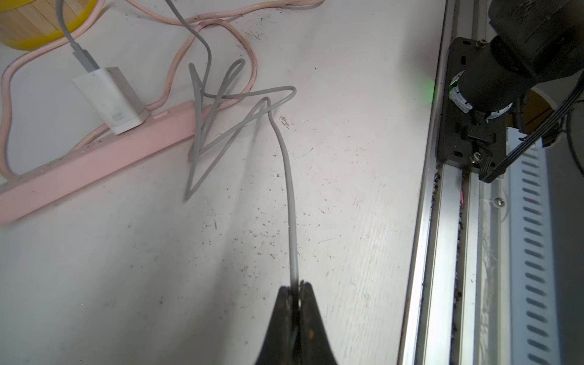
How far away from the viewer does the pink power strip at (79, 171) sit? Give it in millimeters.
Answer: around 214mm
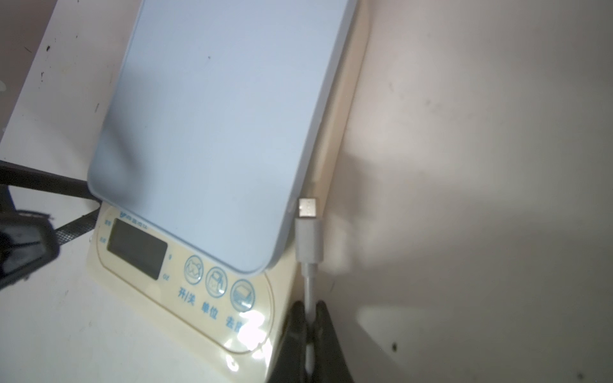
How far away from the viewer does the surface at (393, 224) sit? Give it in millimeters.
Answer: around 91mm
